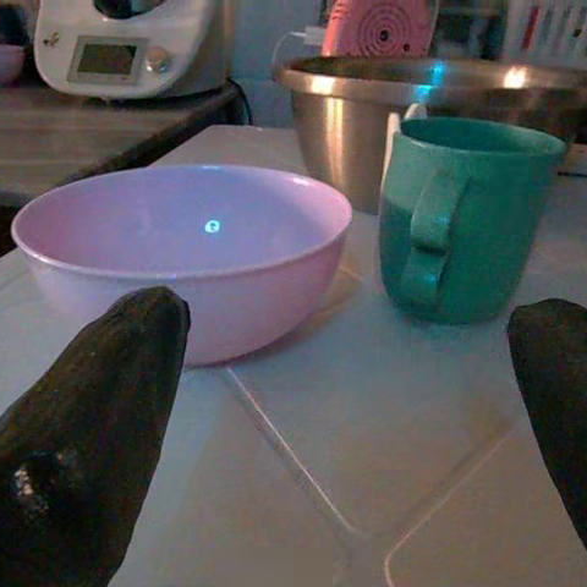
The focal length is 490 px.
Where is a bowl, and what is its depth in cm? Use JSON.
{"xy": [242, 239], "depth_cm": 26.8}
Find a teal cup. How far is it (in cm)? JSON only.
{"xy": [466, 180], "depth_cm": 20.1}
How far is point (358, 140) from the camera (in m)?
0.35
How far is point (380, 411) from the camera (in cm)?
19.0
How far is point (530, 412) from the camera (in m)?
0.09
